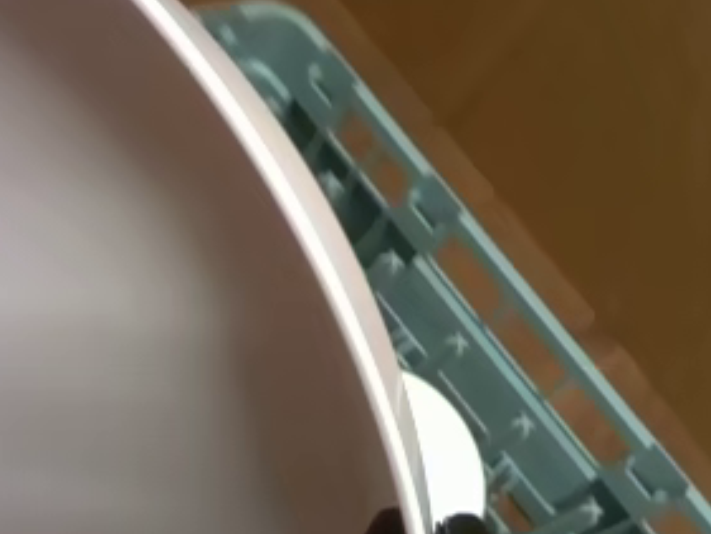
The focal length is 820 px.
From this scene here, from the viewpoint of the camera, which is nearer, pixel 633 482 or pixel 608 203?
pixel 633 482

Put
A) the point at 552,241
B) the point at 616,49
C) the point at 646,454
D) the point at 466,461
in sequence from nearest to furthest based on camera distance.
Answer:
the point at 466,461 < the point at 646,454 < the point at 616,49 < the point at 552,241

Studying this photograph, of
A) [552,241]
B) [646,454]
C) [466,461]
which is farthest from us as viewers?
[552,241]

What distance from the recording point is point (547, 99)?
0.581m

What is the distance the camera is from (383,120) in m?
0.456

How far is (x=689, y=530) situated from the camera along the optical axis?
0.421 metres

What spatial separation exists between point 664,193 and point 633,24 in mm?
116

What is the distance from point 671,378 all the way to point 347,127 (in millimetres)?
315

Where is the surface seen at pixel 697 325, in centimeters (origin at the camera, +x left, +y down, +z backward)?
(-24.5, 4.2, -56.8)

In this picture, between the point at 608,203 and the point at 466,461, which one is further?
the point at 608,203

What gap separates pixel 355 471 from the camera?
0.101m

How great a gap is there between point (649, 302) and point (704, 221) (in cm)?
7.9

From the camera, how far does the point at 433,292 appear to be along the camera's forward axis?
472 mm

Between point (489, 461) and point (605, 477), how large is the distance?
0.215ft

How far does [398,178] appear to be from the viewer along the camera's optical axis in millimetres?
462

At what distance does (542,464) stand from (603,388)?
60mm

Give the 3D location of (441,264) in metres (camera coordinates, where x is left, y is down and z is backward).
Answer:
(-0.050, -0.002, -0.465)

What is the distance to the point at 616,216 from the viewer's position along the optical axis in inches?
22.81

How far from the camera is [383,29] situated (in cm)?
65.5

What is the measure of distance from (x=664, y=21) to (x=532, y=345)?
23.0 cm

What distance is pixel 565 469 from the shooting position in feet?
1.472

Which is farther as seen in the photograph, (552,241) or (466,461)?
(552,241)

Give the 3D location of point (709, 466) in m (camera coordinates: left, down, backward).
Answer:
(-0.264, 0.149, -0.592)
